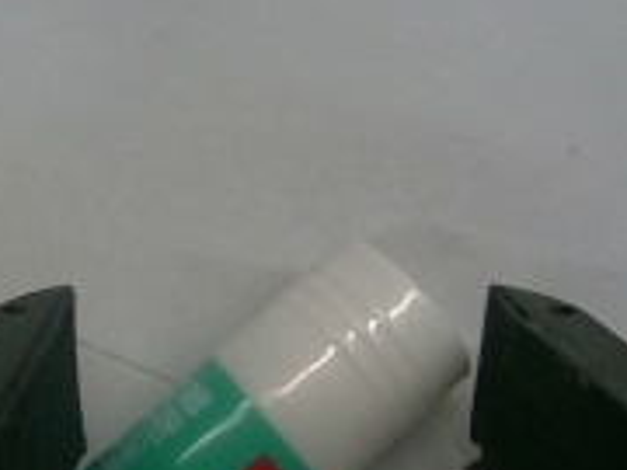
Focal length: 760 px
1. Let me know whether the spot at column 506, row 339 is farther from the camera than 70 millimetres.
Yes.
2. For the log: distance between the spot at column 40, row 120 and the spot at column 621, row 297? Use mm. Roughly is fine. Reply in plain English.
Straight-line distance, the spot at column 40, row 120 to the spot at column 621, row 297: 100 millimetres.
3. Kindly provide the distance between the spot at column 102, row 276 and the spot at column 590, row 231. Use mm. Roughly is fine. Use a full sentence.
The spot at column 590, row 231 lies at a distance from the spot at column 102, row 276 of about 79 millimetres.
4. What is the depth value of the spot at column 621, row 297? Use mm. Roughly is fine. Use a full sentence.
Measured from the camera, the spot at column 621, row 297 is 124 millimetres away.
5. Could you tell me how far apart the spot at column 423, row 5 and the spot at column 506, row 339 really are? Use mm. Roughly is fine. Use a full sentence.
The spot at column 423, row 5 and the spot at column 506, row 339 sit about 70 millimetres from each other.
6. Checking: how far is the spot at column 40, row 120 from my camera right now? Use mm. Roughly is fine. Use a full sentence.
From the viewpoint of this photo, the spot at column 40, row 120 is 130 millimetres away.
7. What's the depth to the spot at column 423, row 5? Use mm. Roughly is fine. Use a full sentence.
From the lens, the spot at column 423, row 5 is about 138 millimetres away.
8. Quick one: depth of the spot at column 102, row 276? Use mm. Roughly is fine. Use a full sentence.
The photo places the spot at column 102, row 276 at a depth of 123 millimetres.
